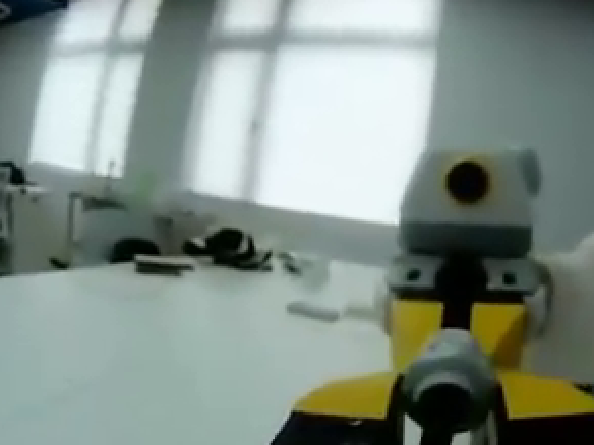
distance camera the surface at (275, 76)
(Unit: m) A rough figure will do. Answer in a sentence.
The distance between the lens and the surface at (275, 76) is 2.8 metres.
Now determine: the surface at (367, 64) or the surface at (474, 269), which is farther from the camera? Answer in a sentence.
Between the surface at (367, 64) and the surface at (474, 269), the more distant from the lens is the surface at (367, 64).
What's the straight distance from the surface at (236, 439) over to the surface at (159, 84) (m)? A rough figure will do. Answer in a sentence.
Measured point to point, the surface at (236, 439) and the surface at (159, 84) are 3.1 metres apart.
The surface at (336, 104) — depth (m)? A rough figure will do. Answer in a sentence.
The surface at (336, 104) is at a depth of 2.6 metres.
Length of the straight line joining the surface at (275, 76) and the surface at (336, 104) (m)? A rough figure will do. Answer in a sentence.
Taking depth into account, the surface at (275, 76) and the surface at (336, 104) are 0.5 metres apart.
